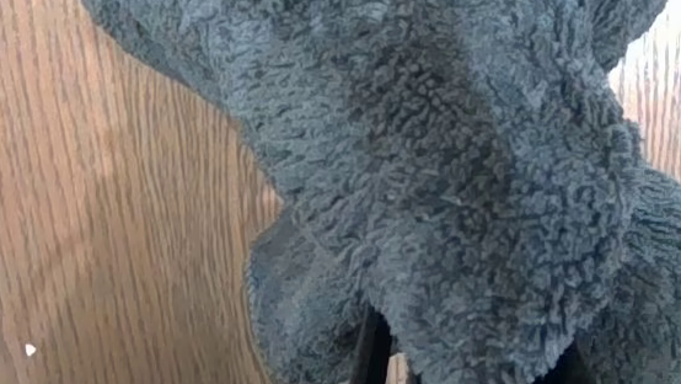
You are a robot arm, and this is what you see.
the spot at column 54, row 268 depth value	19 in.
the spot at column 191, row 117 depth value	18 in.
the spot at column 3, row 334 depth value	20 in.
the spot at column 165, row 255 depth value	19 in.
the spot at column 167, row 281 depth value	19 in.
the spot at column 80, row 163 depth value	18 in.
